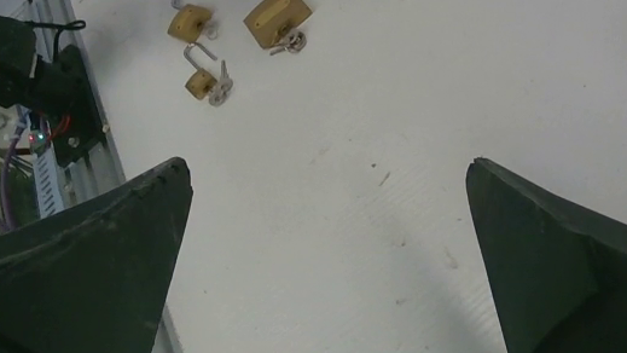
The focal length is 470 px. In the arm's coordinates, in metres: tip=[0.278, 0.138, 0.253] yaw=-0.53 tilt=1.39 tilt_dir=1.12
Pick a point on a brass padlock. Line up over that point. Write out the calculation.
Brass padlock: pixel (282, 11)
Spot straight below the gripper: (461, 277)
Error right in the picture ≈ -0.153 m
Error up in the picture ≈ 0.281 m
Picture right, in the arm's axes = (cos(yaw), sin(yaw)) = (cos(-0.53), sin(-0.53)) = (0.863, -0.506)
Picture up, in the arm's axes = (-sin(yaw), cos(yaw)) = (0.506, 0.863)
Move = error right * picture right + error up * picture up = -0.153 * (0.863, -0.506) + 0.281 * (0.506, 0.863) = (0.010, 0.320) m
Goal = tip + move = (0.278, 0.138) + (0.010, 0.320) = (0.288, 0.458) m
Length of the move = sqrt(0.010^2 + 0.320^2) = 0.320 m
Lined up already (within 0.02 m)? 0.320 >= 0.02, so no
